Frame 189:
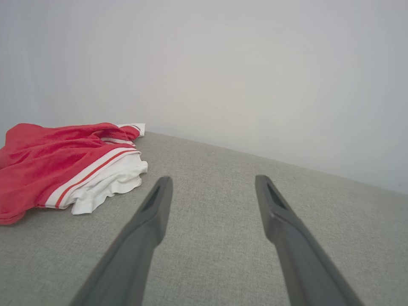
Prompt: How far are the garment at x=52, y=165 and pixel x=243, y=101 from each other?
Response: 16.4 inches

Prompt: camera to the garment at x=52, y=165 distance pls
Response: 10.5 inches

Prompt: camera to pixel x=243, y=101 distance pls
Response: 20.8 inches

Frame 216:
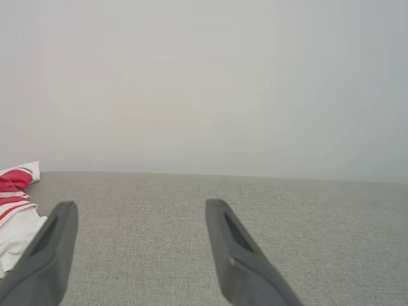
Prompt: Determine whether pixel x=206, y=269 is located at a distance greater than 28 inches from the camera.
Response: no

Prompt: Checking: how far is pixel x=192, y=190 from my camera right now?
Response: 15.9 inches

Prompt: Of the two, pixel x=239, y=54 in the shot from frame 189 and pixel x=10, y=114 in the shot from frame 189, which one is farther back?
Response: pixel x=10, y=114 in the shot from frame 189

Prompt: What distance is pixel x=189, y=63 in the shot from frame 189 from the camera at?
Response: 20.3 inches

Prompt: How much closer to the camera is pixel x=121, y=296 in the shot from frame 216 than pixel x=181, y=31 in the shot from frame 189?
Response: 8.7 inches

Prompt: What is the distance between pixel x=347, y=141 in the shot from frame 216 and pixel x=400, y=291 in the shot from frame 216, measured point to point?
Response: 14.6 inches

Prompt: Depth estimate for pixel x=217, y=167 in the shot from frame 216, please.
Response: 24.4 inches

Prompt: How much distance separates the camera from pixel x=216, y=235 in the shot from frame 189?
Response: 10.1 inches

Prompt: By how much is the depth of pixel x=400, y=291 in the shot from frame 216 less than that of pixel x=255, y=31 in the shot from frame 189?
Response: 6.6 inches

